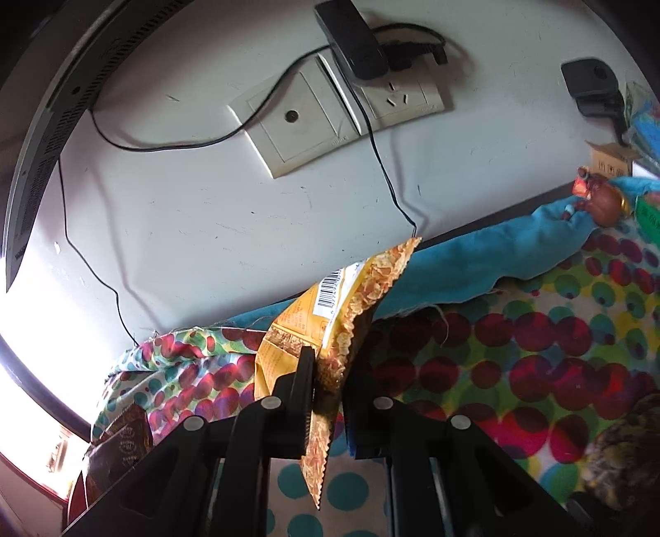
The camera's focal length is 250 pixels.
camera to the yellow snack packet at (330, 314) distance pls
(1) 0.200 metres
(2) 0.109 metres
(2) 0.109 metres
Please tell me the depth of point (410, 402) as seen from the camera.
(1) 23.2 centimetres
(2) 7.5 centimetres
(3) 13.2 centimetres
(3) 13.2 centimetres
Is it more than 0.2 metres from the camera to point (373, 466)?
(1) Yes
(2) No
(2) No
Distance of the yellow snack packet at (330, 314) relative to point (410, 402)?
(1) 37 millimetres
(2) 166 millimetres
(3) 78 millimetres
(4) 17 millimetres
(3) 78 millimetres
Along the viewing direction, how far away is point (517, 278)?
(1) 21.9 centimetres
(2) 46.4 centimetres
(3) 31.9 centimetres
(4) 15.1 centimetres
(4) 15.1 centimetres
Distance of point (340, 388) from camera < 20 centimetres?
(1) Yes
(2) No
(1) Yes
